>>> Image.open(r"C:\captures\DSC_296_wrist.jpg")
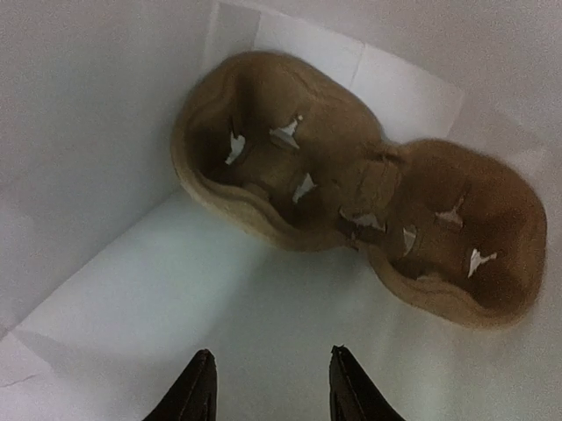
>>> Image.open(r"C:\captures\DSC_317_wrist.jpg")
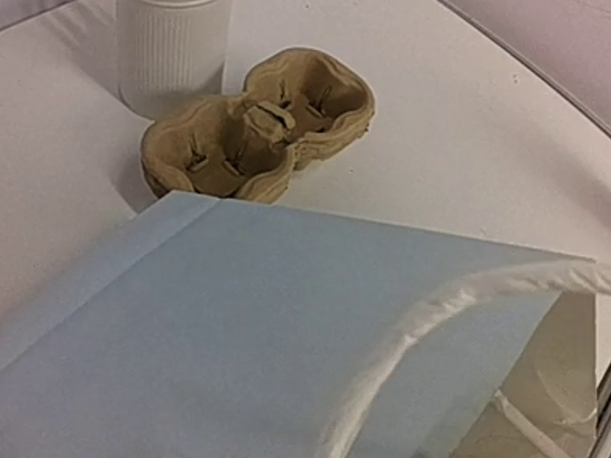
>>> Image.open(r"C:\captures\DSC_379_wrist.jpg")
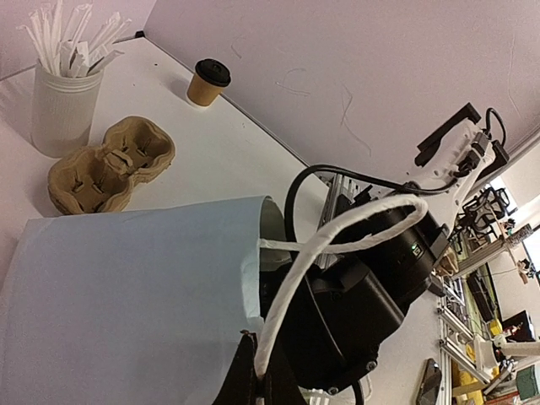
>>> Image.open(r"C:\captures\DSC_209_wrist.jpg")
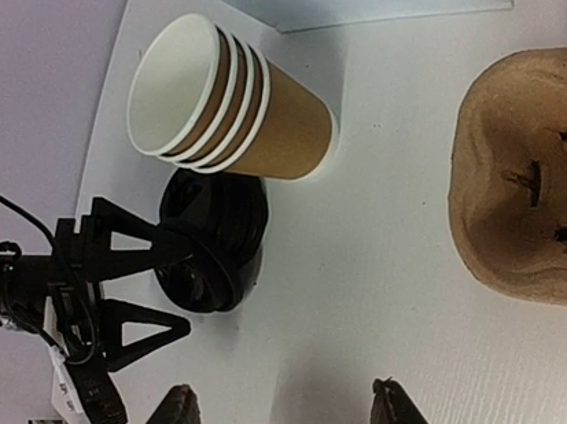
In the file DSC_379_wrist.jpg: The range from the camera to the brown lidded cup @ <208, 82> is 586 mm.
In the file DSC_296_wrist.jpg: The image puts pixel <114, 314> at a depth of 181 mm.
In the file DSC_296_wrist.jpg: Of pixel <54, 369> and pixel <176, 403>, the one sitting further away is pixel <54, 369>.
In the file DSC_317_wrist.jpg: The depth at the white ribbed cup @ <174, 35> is 406 mm.
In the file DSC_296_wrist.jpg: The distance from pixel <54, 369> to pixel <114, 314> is 73 mm.
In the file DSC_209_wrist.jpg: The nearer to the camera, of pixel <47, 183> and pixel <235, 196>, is pixel <235, 196>.
